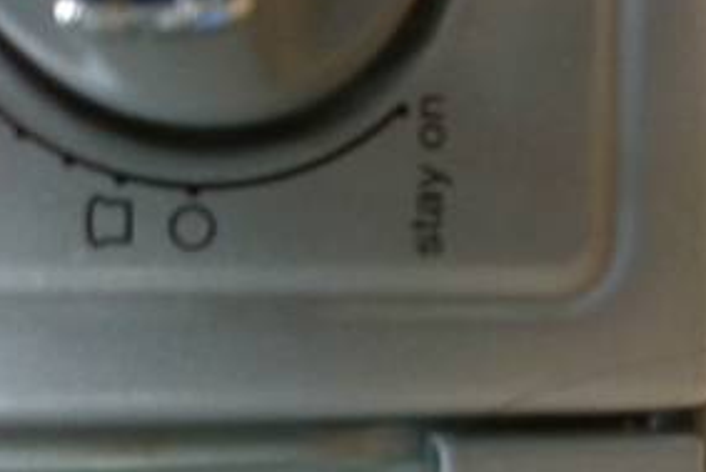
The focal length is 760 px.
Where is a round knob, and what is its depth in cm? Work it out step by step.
Location: (205, 56)
Opposite edges: (16, 49), (382, 49)
Apparent span = 382 - 16 = 366 px
Actual span ≈ 2.6 cm
Depth = focal length · actual span / apparent span = 760 · 2.6 / 366 = 5.4 cm
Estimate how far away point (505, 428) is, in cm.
6.3
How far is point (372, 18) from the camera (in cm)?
5.5
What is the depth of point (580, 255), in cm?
6.1
